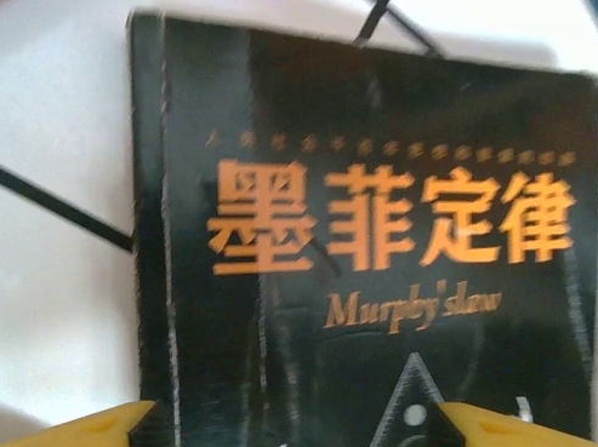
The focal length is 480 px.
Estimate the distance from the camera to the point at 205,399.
The point at 205,399 lies at roughly 4.3 inches from the camera.
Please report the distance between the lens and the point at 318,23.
The point at 318,23 is at a depth of 5.6 inches.
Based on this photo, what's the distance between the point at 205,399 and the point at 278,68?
Measured in 3D, the distance from the point at 205,399 to the point at 278,68 is 3.2 inches.
